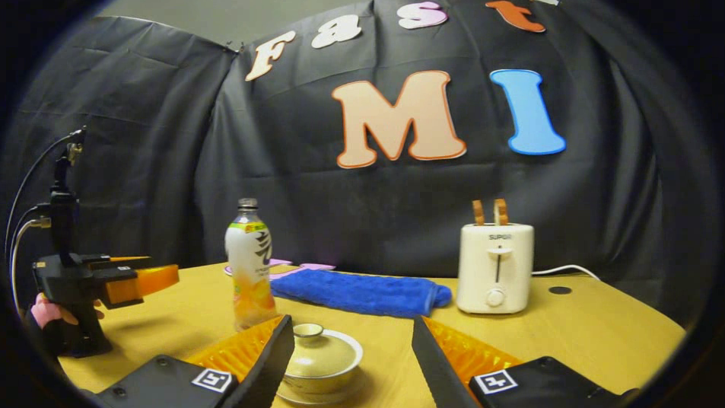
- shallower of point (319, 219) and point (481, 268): Point (481, 268)
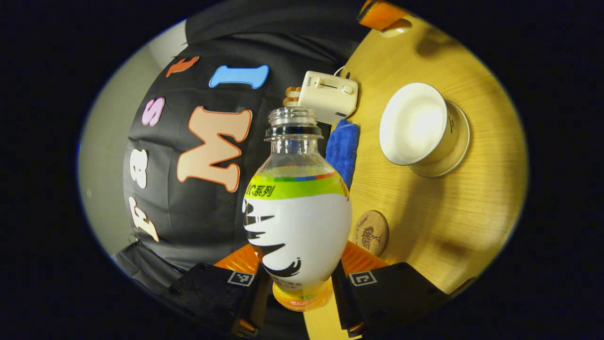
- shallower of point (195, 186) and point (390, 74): Point (390, 74)
